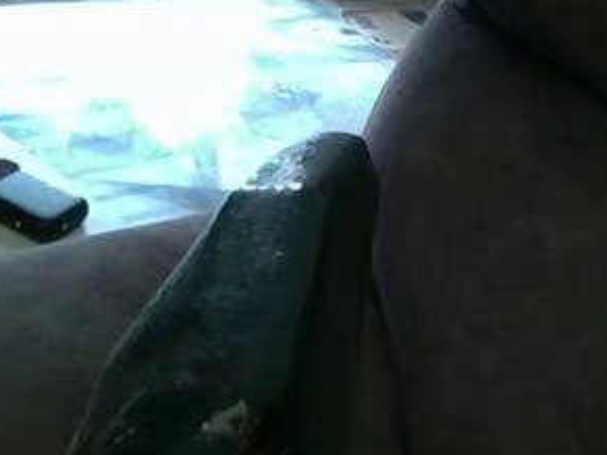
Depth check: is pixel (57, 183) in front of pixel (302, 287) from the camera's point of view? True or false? False
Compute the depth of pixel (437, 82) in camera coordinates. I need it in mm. 560
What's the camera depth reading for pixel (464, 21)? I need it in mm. 567
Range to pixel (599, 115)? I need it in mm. 493
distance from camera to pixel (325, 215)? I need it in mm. 72
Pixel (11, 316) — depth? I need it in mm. 503
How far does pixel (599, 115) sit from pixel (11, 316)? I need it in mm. 361
